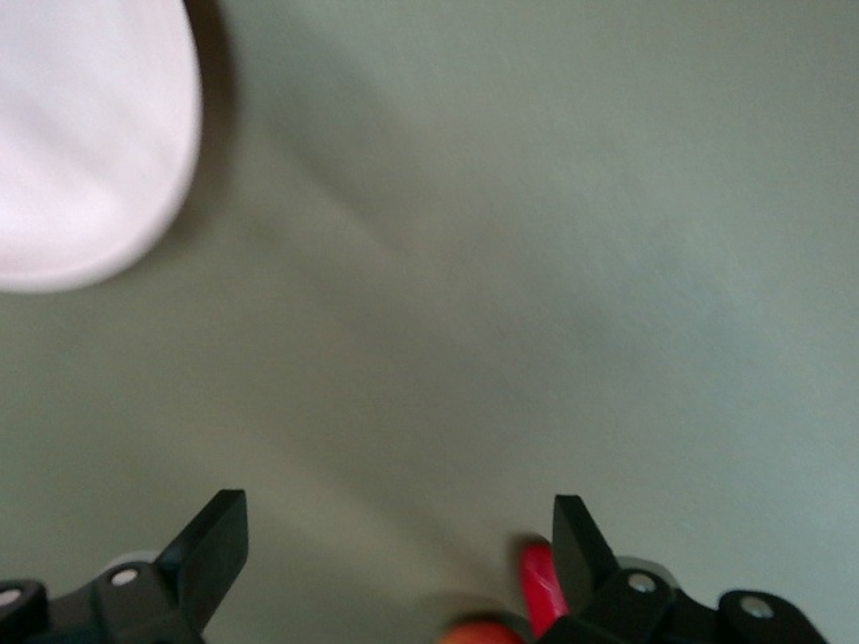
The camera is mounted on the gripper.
[request] Bucketing x into two bins where bin 0 is the left half, which does the part of the pink plate at pixel 81,134 fall in, column 1 or column 0?
[reply] Column 0
[request] Which direction, right or left, in the camera's frame, would you tell someone to slide the gripper so it sits level with the chili at pixel 540,584 side to side?
[reply] Right
